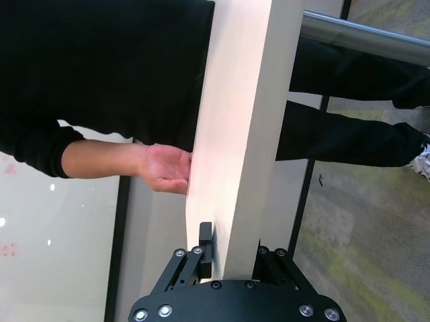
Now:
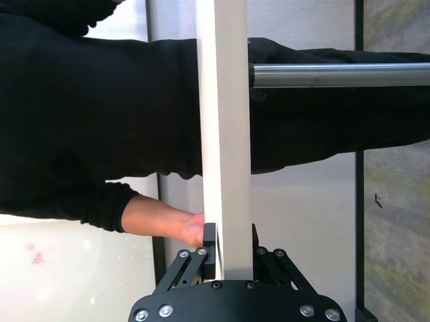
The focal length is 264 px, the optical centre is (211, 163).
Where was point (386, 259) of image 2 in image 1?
[315, 229]
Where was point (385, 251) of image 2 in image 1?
[316, 222]
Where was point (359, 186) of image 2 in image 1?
[309, 166]
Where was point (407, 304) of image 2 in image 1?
[321, 264]
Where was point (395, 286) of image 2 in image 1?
[316, 250]
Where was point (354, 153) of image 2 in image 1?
hidden
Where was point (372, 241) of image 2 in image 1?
[309, 214]
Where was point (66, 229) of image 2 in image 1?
hidden
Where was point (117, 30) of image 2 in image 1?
out of view
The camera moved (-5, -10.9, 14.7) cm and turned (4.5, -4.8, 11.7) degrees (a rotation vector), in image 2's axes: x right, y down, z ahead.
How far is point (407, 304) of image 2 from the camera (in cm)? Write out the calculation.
Match in image 1: (321, 264)
Lens distortion: small
Corrected for the turn = (321, 264) rotated by (-4.5, 4.8, -11.7) degrees = (374, 264)
Disparity in y = 264 - 304 = -40 px
Pixels from centre = 264 - 163 = 101 px
Depth = (focal length · move down - pixels from centre · move ahead) / disparity = (264 · (-10.9) - 101 · 14.7) / (-40) = (-2877.6 - 1484.7) / (-40) = -4362.3 / (-40) = 109.1 cm
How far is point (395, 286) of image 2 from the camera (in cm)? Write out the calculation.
Match in image 1: (316, 250)
Lens distortion: small
Corrected for the turn = (316, 250) rotated by (-4.5, 4.8, -11.7) degrees = (365, 250)
Disparity in y = 250 - 286 = -36 px
Pixels from centre = 250 - 163 = 87 px
Depth = (focal length · move down - pixels from centre · move ahead) / disparity = (264 · (-10.9) - 87 · 14.7) / (-36) = (-2877.6 - 1278.9) / (-36) = -4156.5 / (-36) = 115.5 cm
